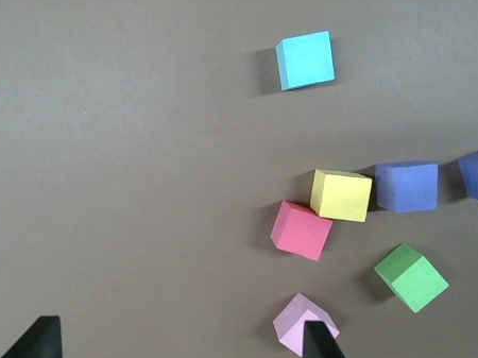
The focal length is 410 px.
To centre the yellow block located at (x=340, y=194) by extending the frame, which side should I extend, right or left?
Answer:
Right.
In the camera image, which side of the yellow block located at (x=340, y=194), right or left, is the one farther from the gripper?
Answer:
Right.
